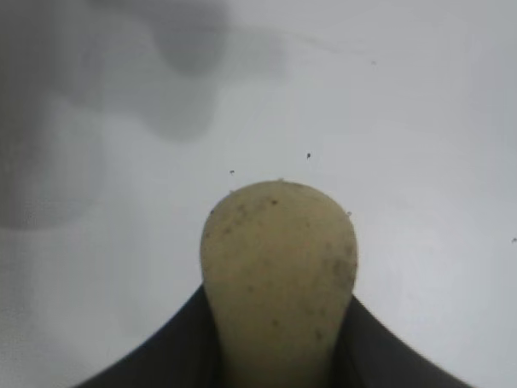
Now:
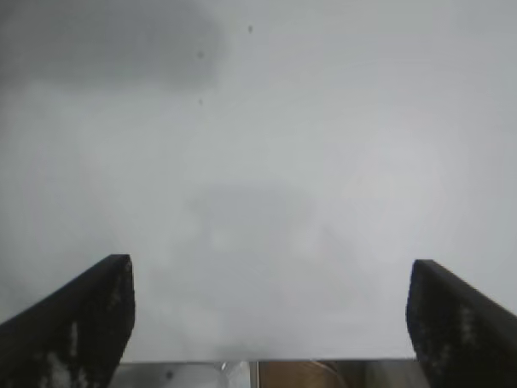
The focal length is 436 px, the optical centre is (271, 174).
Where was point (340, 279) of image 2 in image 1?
out of view
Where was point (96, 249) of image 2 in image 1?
out of view
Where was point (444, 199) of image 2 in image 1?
out of view
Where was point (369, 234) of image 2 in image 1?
out of view
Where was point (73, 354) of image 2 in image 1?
on the gripper
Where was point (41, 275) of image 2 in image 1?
out of view
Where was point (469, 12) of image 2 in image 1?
out of view
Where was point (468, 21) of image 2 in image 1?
out of view
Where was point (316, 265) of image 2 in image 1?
out of view
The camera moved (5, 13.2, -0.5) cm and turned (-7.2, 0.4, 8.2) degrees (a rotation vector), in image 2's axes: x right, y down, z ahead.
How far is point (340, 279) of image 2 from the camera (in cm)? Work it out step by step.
Match in image 1: out of view, so can't triangulate
Estimated depth ≈ 33.3 cm
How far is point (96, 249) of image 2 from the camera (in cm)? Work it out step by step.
Match in image 1: out of view, so can't triangulate
Estimated depth ≈ 32.6 cm
